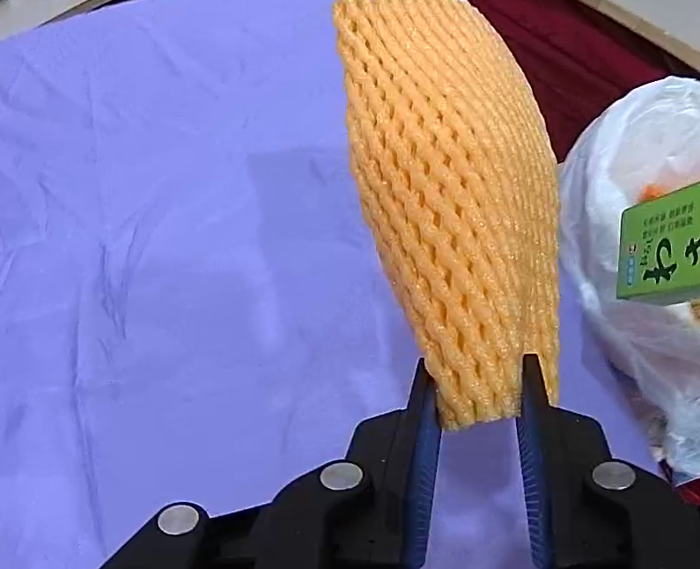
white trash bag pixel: x=696, y=365
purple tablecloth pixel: x=35, y=277
